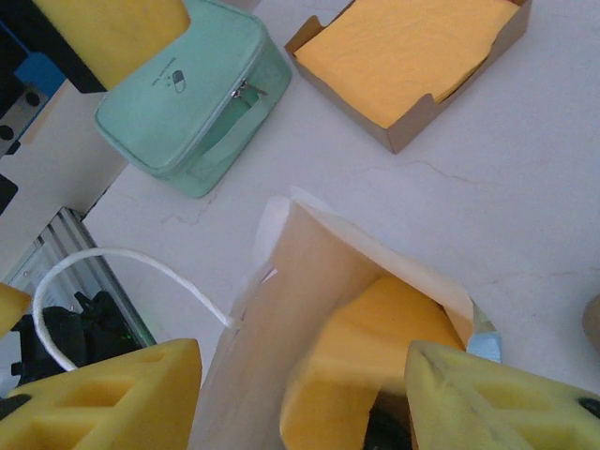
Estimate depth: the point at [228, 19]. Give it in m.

0.502 metres

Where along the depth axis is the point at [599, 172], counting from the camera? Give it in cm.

35.7 centimetres

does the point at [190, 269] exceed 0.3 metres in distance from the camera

yes

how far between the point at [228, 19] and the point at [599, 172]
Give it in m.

0.477 metres

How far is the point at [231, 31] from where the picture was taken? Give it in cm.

49.5 centimetres

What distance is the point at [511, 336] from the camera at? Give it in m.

0.350 metres

